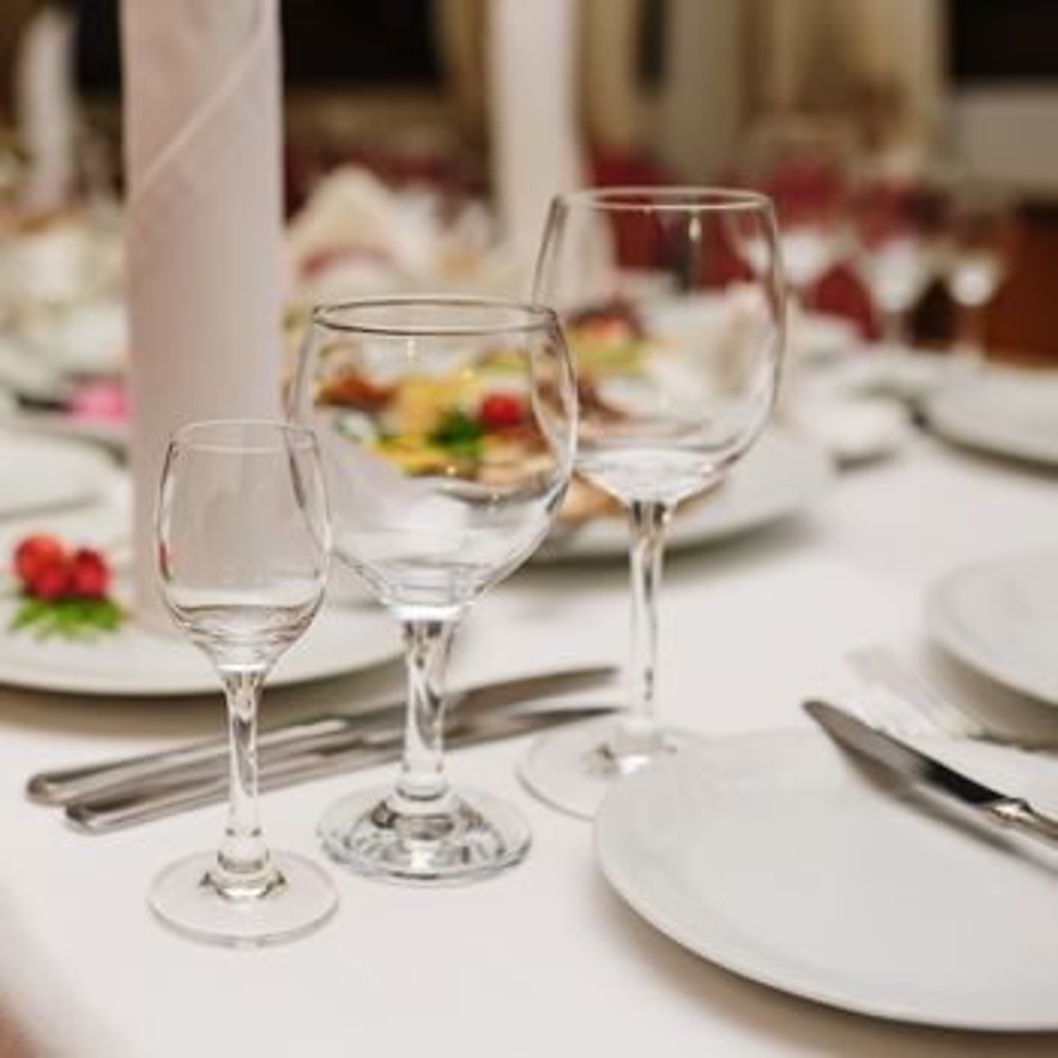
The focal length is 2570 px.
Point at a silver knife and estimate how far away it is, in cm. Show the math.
Pixel: (297, 733)
Edges: (25, 787), (612, 672)
Apparent size = sqrt((612 - 25)**2 + (787 - 672)**2) = 598 px
True size ~ 20.8 cm
Depth = focal length * true size / apparent size = 2570 * 20.8 / 598 = 89.4 cm
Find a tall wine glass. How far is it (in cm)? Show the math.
Pixel: (654, 400)
Edges: (587, 811), (684, 188)
Apparent size = sqrt((684 - 587)**2 + (811 - 188)**2) = 631 px
True size ~ 22.5 cm
Depth = focal length * true size / apparent size = 2570 * 22.5 / 631 = 91.6 cm
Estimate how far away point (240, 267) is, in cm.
101.3
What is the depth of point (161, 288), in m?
1.018
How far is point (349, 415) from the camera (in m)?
0.831
